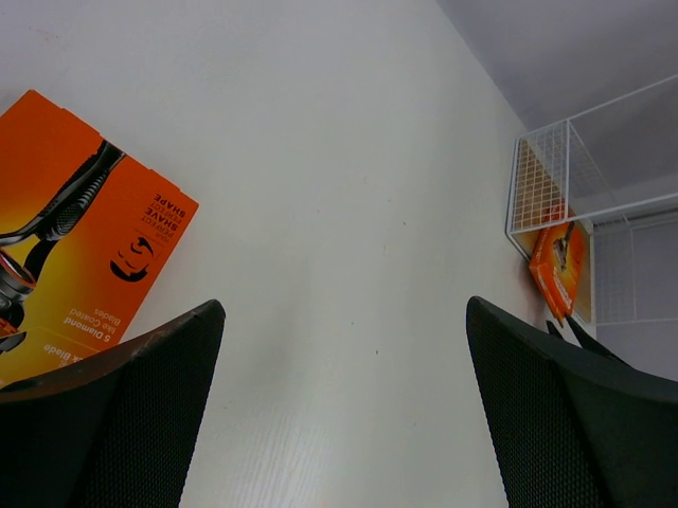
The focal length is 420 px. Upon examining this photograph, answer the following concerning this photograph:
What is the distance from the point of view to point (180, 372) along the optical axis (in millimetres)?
111

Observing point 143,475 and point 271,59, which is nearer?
point 143,475

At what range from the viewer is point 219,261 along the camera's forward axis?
0.284 m

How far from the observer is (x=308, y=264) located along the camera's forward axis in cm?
33.6

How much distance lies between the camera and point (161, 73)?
279mm

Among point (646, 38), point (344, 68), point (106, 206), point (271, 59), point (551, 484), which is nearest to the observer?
point (551, 484)

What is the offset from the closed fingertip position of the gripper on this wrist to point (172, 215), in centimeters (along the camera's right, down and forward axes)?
(-10.0, -4.2, 9.3)

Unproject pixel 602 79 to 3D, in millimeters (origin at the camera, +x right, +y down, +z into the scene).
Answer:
(400, -274, 638)

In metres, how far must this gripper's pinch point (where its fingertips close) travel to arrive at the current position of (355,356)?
0.215

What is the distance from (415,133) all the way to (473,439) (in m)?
0.346

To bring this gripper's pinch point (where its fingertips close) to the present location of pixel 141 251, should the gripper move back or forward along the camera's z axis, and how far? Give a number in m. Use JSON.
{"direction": "forward", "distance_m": 0.078}

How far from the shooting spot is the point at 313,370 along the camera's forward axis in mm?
321

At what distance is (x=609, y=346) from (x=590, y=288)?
13.3 cm

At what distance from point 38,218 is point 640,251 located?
3.253ft

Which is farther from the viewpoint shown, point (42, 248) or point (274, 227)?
point (274, 227)

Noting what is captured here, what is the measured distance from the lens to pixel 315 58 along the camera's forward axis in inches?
15.19

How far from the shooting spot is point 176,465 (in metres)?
0.108

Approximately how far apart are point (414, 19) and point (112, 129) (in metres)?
0.423

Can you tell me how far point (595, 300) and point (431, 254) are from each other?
1.884ft

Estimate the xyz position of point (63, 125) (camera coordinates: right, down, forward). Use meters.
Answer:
(-0.146, -0.067, 0.212)

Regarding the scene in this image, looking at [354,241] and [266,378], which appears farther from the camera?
[354,241]

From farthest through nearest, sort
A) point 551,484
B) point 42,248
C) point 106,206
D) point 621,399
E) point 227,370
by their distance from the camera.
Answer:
point 227,370 → point 106,206 → point 42,248 → point 551,484 → point 621,399

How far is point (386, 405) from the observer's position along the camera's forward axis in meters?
0.366

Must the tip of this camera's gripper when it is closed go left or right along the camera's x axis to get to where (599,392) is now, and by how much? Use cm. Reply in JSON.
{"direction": "right", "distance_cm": 4.5}

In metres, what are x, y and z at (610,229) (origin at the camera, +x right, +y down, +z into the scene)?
(0.585, -0.059, 0.905)

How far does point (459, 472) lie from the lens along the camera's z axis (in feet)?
1.376

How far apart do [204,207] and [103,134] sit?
0.241ft
